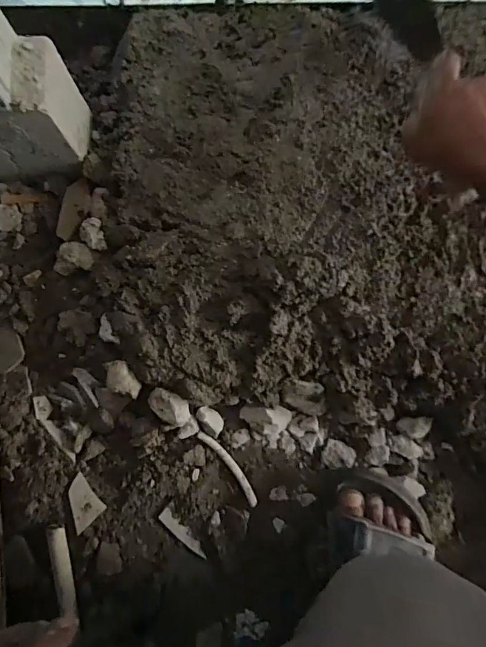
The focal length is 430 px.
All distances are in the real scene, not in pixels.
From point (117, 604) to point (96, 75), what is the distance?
0.676m

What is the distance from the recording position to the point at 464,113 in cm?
39.3

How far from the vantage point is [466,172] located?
38.6cm

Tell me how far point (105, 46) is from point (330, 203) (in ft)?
1.171

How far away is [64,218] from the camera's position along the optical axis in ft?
1.770

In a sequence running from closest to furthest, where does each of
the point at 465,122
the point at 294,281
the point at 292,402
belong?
the point at 465,122
the point at 294,281
the point at 292,402

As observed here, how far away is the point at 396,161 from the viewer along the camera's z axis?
0.540 m

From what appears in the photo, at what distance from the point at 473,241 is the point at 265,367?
0.277 meters

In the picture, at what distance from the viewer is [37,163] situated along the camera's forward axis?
0.511 meters

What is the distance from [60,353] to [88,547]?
0.797 ft

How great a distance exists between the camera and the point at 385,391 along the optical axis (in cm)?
54.7

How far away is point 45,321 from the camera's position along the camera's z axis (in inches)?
21.37

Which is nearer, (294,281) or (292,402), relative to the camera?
(294,281)

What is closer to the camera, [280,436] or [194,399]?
[194,399]

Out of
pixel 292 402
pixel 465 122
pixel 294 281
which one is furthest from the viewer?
pixel 292 402

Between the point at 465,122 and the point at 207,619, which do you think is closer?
the point at 465,122

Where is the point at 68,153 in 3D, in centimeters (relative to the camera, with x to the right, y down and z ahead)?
(-20.9, -20.4, 48.1)

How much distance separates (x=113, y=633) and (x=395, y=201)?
60.4 cm

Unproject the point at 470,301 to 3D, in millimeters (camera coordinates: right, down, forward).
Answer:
(248, -26, 538)

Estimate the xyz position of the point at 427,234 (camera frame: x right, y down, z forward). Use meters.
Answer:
(0.206, -0.105, 0.540)

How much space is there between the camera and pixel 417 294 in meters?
0.536

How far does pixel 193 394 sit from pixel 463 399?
0.304 m

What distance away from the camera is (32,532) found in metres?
0.499
